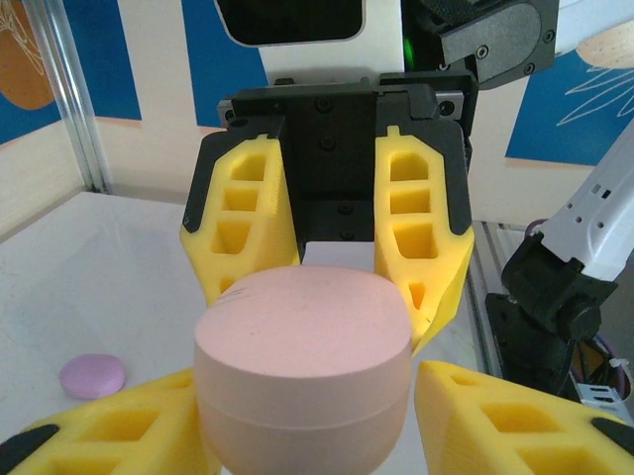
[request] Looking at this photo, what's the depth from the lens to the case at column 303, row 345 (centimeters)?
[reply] 6.0
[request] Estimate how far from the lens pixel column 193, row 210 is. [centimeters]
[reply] 11.2
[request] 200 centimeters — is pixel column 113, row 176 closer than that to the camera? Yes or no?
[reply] Yes.
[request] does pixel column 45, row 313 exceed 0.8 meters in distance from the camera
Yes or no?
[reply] No.
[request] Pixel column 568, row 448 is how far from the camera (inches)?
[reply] 2.2
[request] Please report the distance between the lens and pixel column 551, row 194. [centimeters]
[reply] 66.0
